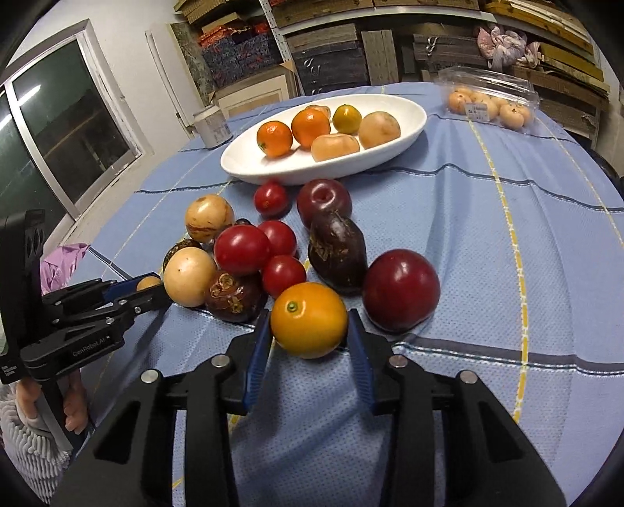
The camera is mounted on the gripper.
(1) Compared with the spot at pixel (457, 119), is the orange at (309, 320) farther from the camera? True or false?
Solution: False.
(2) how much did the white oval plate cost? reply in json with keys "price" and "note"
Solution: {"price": null, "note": "can't tell the price from a photo"}
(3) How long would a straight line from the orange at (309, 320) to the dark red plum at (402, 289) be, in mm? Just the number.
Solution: 43
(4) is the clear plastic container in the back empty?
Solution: no, it has some round things in it.
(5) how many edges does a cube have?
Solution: 12 edges
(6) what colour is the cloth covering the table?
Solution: blue, with yellow and dark lines
